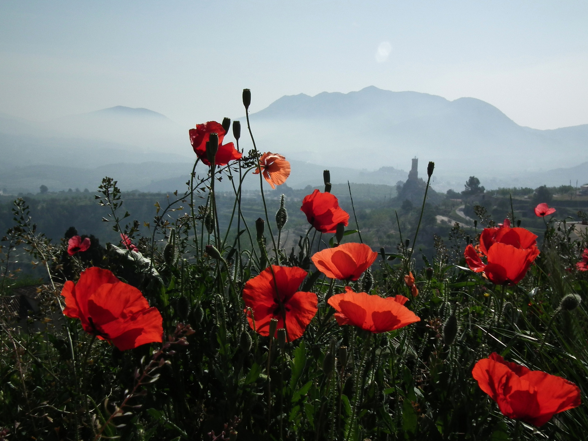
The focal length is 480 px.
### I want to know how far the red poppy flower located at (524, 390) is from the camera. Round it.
about 30 centimetres

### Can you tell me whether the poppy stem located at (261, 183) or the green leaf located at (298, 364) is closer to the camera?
the green leaf

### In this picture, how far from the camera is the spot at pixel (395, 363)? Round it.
about 43 centimetres

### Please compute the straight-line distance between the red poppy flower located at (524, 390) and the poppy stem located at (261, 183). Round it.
about 26 centimetres

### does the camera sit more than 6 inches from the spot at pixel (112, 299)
yes

